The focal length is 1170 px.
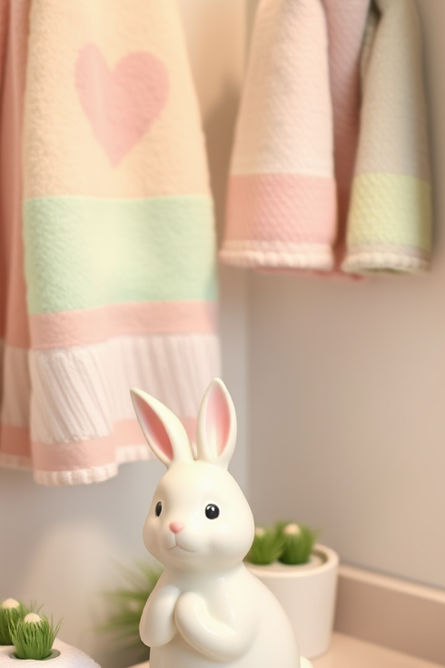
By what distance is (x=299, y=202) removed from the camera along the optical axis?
1096 mm

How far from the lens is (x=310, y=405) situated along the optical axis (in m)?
1.28

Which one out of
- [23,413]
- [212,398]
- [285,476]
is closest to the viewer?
[212,398]

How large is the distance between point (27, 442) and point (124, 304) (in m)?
0.16

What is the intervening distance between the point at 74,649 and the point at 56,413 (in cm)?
20

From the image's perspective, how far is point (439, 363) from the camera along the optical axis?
1.15 meters

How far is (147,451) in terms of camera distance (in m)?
1.12

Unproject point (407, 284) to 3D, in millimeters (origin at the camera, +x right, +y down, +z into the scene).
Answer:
(185, -49, 1172)

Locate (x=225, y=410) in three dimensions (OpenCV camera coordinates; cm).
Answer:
(0, 6, 92)

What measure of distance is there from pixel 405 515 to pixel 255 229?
0.34m

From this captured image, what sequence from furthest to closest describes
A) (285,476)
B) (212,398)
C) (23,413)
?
(285,476), (23,413), (212,398)

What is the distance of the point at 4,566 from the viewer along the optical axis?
1138 millimetres

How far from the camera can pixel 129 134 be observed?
1.11 m

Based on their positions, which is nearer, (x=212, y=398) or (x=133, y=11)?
(x=212, y=398)

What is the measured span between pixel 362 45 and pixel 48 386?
1.46 feet

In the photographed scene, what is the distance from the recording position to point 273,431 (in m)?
1.33

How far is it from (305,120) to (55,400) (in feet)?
1.14

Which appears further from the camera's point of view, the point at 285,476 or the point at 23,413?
the point at 285,476

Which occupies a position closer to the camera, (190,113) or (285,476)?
(190,113)

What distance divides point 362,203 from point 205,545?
0.39 meters

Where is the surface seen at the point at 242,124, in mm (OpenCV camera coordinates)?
(19, -202, 1147)

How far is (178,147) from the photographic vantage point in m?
1.10

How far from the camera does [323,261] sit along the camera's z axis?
111cm
